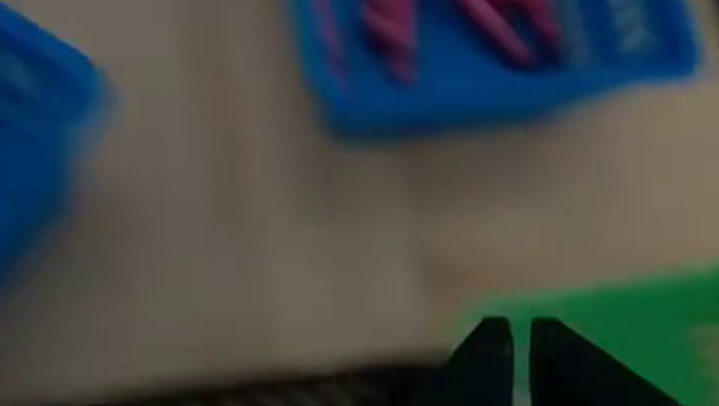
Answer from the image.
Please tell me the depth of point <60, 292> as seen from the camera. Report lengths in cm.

19 cm from the camera.

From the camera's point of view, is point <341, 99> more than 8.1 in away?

no

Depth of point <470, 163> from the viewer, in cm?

The depth is 22 cm.

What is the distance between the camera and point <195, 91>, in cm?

I'd say 21 cm.

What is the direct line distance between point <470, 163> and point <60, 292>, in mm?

Looks like 125 mm.

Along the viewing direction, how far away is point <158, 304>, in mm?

Maybe 192 mm.

